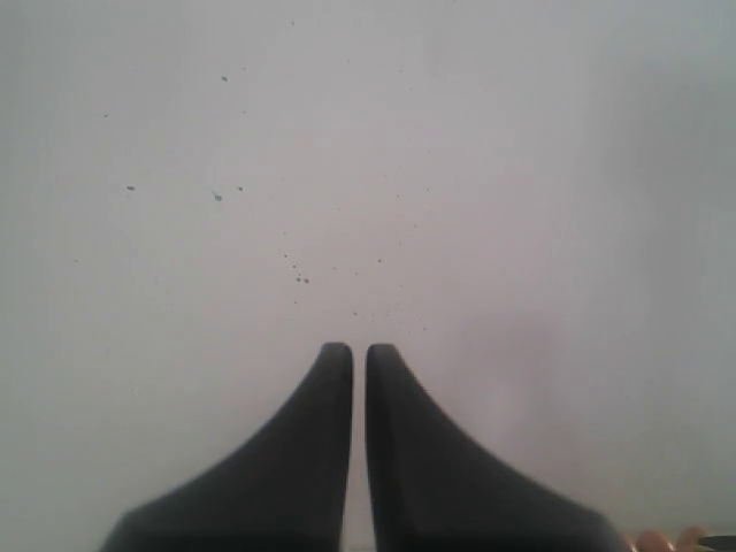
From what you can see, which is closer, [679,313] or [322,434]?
[322,434]

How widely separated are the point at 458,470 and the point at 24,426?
0.705 m

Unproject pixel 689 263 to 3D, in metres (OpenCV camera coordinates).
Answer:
(0.417, 0.017, 0.736)

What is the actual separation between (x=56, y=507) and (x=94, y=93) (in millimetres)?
462

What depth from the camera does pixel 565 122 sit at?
0.694 m

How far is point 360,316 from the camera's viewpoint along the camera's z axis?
67.9cm

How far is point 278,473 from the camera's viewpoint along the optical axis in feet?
0.216

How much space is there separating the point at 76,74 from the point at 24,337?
0.956 ft

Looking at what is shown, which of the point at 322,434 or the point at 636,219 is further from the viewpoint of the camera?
the point at 636,219

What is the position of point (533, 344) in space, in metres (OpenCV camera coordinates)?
(0.214, 0.120, 0.726)

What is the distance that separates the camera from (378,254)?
0.679 meters

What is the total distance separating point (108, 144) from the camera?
624 millimetres

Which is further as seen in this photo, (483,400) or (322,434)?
(483,400)

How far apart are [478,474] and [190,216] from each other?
24.33 inches

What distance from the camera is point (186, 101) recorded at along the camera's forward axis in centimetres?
63.4

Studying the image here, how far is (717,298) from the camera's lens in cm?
74.4

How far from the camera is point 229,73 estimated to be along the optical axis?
2.096 ft

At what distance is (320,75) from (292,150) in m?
0.091

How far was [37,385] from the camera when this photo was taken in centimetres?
63.2

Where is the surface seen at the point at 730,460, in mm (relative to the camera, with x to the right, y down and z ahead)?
(500, 288, 782)

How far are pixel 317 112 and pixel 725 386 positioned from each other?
0.641m
